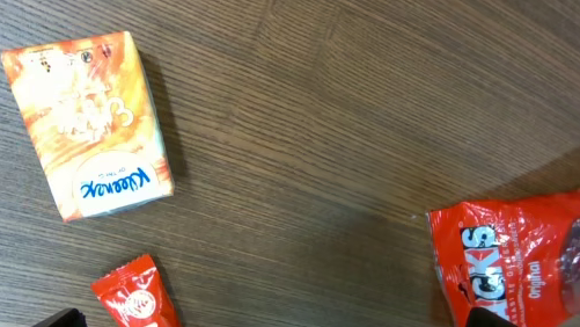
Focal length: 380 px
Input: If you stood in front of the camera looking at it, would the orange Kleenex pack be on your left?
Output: No
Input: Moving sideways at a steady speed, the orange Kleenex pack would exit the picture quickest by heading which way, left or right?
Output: Left
